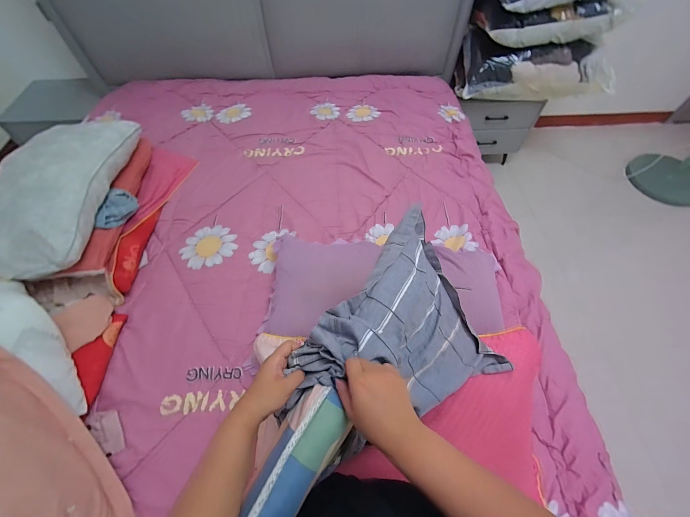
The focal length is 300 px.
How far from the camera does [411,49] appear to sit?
1.47 meters

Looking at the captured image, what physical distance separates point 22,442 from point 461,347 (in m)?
0.89

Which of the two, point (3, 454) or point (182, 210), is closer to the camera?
point (3, 454)

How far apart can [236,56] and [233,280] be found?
1195 millimetres

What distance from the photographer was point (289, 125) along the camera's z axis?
4.292 feet

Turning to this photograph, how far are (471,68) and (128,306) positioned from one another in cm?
166.1

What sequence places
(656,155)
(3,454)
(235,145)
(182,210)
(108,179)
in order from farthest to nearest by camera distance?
(656,155)
(235,145)
(182,210)
(108,179)
(3,454)

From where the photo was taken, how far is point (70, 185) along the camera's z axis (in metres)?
0.80

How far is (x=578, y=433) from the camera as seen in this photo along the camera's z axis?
2.239ft

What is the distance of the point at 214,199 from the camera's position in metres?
1.11

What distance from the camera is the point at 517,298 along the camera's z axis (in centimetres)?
87.4

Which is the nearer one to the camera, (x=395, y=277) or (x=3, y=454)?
(x=395, y=277)

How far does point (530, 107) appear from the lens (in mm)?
1540

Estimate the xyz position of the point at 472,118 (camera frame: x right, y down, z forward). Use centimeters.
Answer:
(68.0, -75.1, 158.8)

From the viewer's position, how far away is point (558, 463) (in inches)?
26.37

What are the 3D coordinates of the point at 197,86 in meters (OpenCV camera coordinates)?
(-0.718, -0.837, 1.442)

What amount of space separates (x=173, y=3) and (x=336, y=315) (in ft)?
5.41

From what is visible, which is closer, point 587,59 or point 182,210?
point 182,210

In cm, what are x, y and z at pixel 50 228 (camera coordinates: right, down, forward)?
(-74.8, -7.6, 75.2)

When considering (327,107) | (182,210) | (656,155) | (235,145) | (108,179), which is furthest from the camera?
(656,155)

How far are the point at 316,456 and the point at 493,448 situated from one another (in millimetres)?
413

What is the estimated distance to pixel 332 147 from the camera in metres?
1.25

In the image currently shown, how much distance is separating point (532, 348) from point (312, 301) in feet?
1.68
